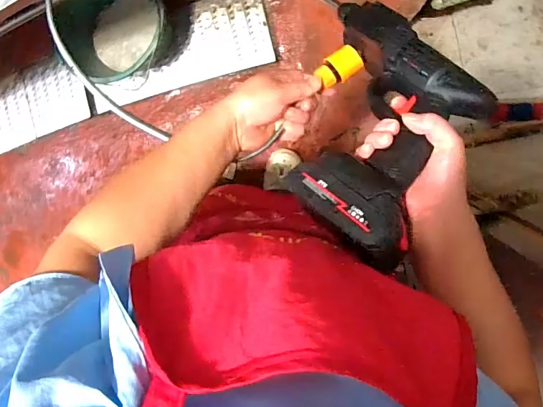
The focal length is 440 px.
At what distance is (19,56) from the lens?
3.942ft

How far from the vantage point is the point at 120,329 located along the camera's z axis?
0.20m

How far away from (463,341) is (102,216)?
290mm

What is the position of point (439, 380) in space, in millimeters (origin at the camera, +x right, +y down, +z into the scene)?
(91, 97, 216)

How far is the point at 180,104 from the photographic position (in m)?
1.24

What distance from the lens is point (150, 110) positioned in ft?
4.05

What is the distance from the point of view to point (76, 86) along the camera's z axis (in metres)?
1.24

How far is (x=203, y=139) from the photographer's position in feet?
1.35

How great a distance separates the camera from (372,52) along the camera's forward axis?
44.7 centimetres

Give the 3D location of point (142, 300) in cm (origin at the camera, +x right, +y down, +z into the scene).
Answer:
(-7.4, 5.4, 23.8)

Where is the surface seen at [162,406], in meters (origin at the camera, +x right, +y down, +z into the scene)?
(-0.051, 0.090, 0.180)

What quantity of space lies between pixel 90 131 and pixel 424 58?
1126 mm

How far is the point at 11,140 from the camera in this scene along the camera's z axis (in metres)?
1.27

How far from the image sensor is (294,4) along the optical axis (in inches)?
45.74

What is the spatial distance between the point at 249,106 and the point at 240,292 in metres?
0.24
